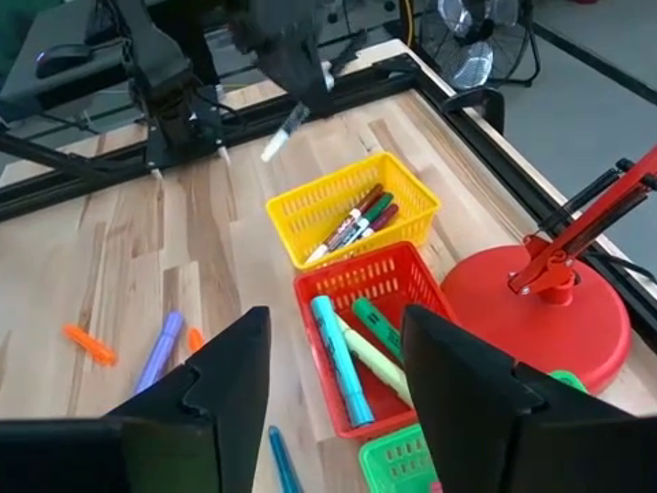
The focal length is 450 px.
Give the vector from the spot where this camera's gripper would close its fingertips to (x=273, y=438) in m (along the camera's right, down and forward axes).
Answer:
(-0.049, 0.140, 0.251)

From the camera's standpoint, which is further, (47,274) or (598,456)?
(47,274)

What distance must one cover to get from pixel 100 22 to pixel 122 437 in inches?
46.45

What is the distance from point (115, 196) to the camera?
64.9cm

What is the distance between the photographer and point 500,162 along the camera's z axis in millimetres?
528

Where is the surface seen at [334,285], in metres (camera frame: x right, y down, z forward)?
(0.005, 0.036, 0.413)

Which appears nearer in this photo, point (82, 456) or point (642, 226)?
point (82, 456)

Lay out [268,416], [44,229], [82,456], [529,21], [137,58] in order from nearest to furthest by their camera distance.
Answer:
[82,456] → [268,416] → [137,58] → [44,229] → [529,21]

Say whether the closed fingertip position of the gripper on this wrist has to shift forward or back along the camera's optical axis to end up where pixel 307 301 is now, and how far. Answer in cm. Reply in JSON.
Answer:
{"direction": "forward", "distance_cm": 28.7}

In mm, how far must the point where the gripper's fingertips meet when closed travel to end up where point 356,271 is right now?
303

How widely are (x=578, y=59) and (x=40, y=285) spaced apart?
8.366 feet

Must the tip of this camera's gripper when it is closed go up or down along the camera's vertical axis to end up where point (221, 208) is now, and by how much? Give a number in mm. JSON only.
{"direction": "up", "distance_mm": 68}

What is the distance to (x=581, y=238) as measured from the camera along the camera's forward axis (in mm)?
320

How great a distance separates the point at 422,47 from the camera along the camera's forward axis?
224.2 cm

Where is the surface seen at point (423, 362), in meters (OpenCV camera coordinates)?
(0.019, 0.023, 0.091)

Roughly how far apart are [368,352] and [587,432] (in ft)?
1.115

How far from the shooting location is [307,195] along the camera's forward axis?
493mm

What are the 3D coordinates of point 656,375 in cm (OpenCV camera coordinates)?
(24.7, 9.8, 34.8)

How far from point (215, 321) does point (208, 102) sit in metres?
0.412

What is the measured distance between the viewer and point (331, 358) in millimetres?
377

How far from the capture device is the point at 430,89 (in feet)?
2.181

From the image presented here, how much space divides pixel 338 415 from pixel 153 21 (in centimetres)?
55.4

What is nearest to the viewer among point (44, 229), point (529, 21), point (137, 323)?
point (137, 323)

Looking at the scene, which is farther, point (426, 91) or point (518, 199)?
point (426, 91)

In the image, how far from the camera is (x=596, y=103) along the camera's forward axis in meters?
1.989

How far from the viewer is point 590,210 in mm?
316

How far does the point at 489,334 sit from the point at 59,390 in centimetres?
41.4
